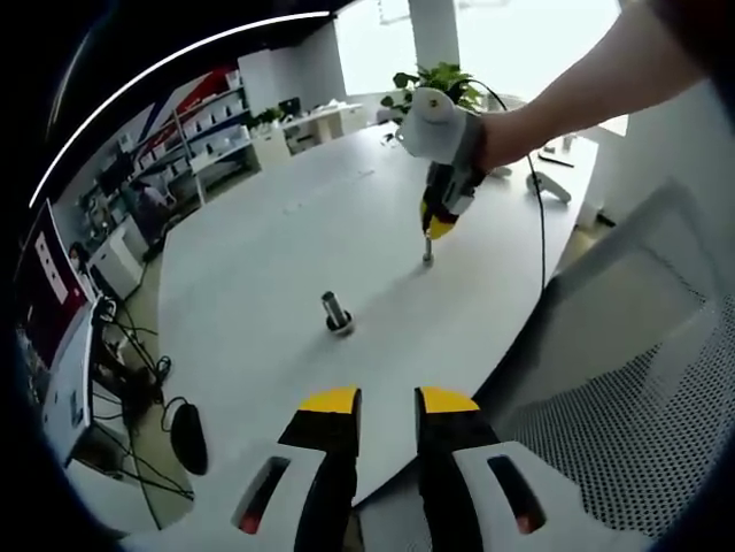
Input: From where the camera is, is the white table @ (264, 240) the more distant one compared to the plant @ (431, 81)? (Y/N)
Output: N
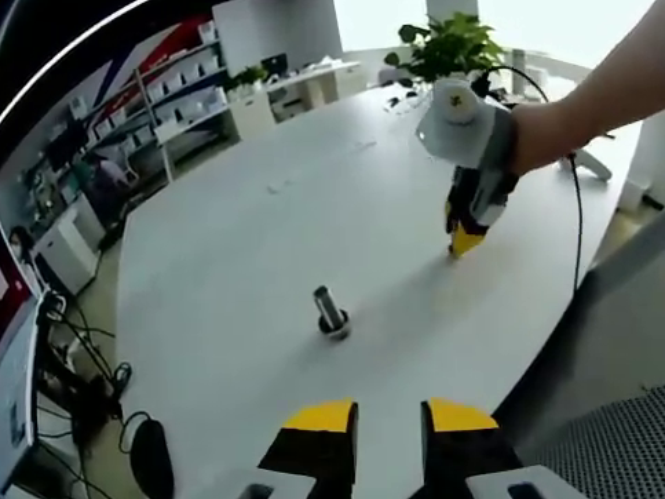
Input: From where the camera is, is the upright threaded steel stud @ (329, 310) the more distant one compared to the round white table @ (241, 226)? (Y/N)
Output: N
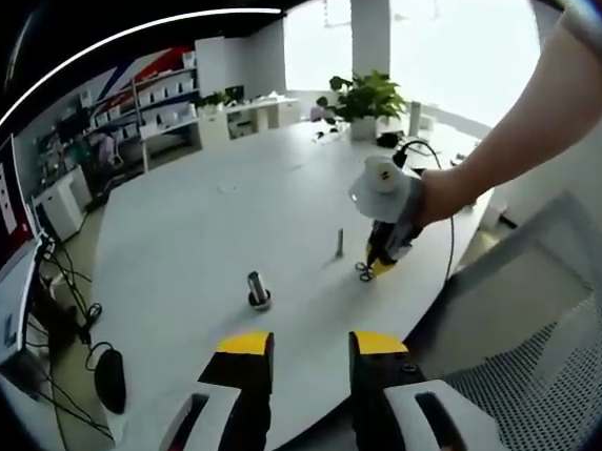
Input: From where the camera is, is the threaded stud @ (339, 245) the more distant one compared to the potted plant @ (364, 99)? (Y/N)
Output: N
